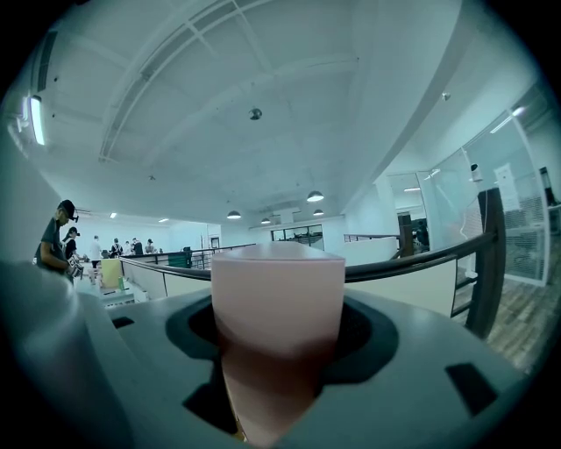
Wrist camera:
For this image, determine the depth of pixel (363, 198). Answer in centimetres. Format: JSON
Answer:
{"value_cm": 363.1}
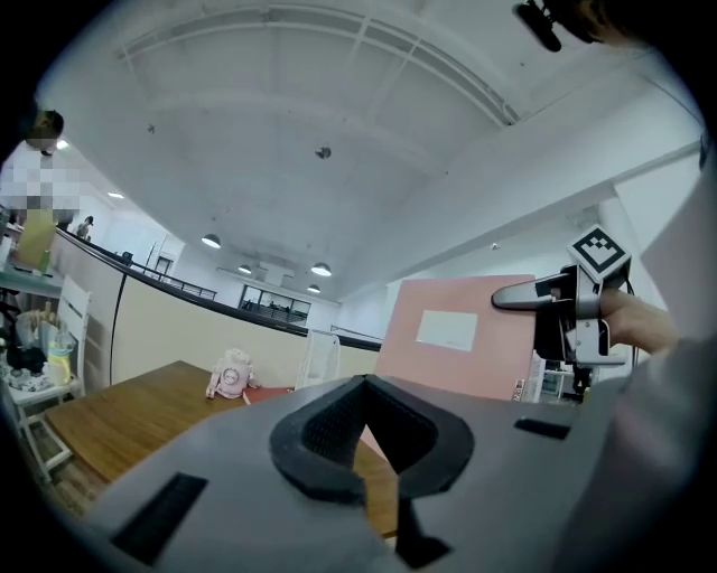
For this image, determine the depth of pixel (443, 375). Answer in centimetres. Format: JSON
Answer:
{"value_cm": 20.6}
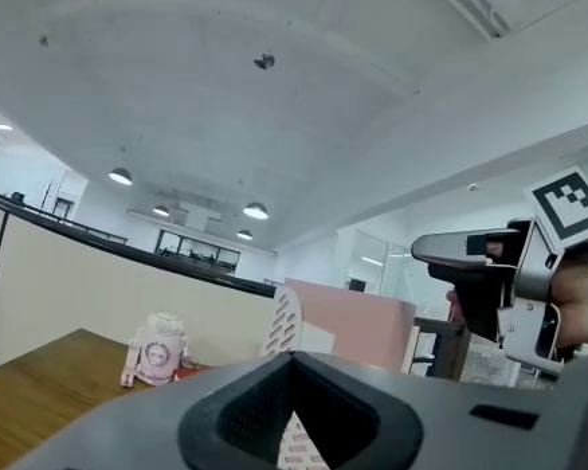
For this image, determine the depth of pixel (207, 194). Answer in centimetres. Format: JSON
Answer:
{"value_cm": 598.4}
